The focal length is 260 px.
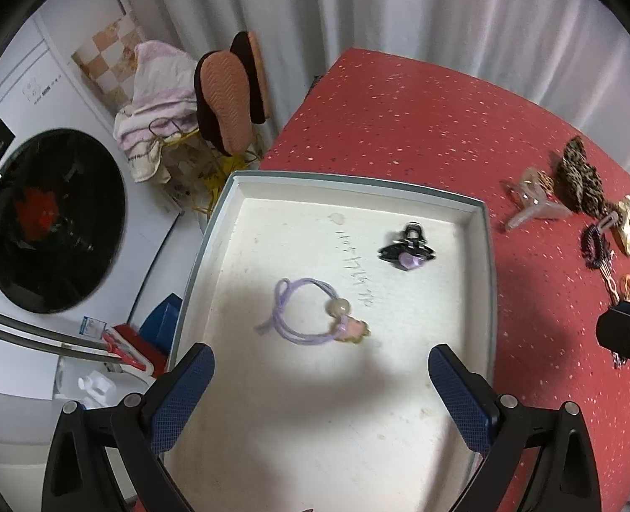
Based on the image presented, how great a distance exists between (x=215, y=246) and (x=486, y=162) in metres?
0.289

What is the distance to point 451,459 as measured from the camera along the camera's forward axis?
0.121 metres

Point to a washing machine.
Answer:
(45, 219)

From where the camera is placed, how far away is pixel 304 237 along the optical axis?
206mm

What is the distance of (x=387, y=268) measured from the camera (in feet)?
0.619

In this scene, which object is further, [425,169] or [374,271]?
[425,169]

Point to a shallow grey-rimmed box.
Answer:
[488,253]

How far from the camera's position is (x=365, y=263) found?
192mm

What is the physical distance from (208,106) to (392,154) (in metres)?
0.349

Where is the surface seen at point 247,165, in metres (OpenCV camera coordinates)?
(-0.250, -0.337, 0.893)

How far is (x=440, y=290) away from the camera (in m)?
0.178

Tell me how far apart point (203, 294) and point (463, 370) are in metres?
0.176

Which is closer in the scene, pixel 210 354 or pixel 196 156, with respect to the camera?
pixel 210 354

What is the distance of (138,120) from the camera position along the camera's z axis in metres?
0.384

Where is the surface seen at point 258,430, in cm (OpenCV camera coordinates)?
(-4.1, 12.3, 15.1)

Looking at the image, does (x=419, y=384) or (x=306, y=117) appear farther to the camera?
(x=306, y=117)

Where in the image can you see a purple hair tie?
(305,312)

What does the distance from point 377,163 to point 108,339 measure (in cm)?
77.2

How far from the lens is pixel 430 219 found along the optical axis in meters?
0.202

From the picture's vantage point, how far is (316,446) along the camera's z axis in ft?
0.468

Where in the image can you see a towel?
(150, 106)
